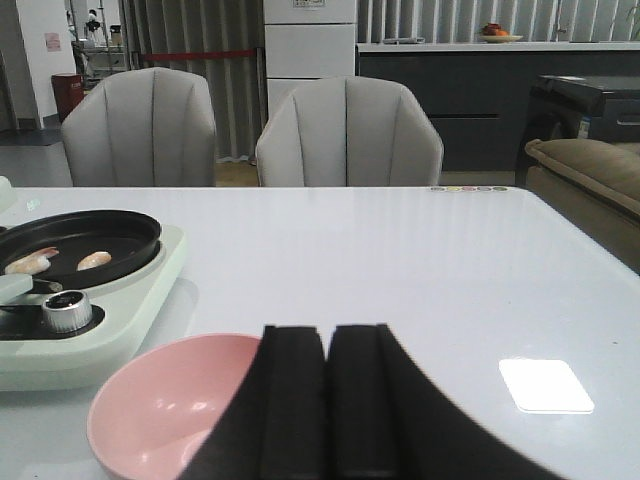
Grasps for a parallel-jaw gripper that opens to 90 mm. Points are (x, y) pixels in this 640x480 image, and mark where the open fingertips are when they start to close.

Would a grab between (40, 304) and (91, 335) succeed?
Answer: Yes

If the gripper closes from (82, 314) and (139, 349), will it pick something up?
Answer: No

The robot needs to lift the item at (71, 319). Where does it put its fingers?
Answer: [[29, 327], [106, 307]]

